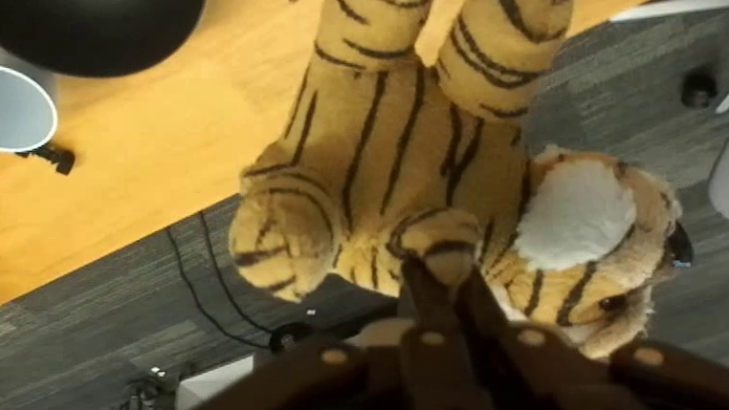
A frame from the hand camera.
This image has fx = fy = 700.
How far away does the tiger at x=399, y=140 sit from the point where this was shot?
[1] 172 millimeters
[2] 723 millimeters
[3] 353 millimeters
-> [1]
what is distance of the spot at x=6, y=223 to the camera
[1] 121 millimeters
[2] 688 millimeters
[3] 215 millimeters
[4] 385 millimeters
-> [2]
From the spot at x=727, y=279, how far is the tiger at x=399, y=140?
[1] 4057 millimeters
[2] 2281 millimeters
-> [2]
What is the true 3D distance from the spot at x=270, y=40 to the spot at x=6, y=223?
[1] 516 millimeters
[2] 228 millimeters
[3] 343 millimeters
[4] 777 millimeters
-> [3]
Can you tell how far the spot at x=270, y=40 is from the camera?
[1] 1261 millimeters
[2] 575 millimeters
[3] 851 millimeters
-> [2]
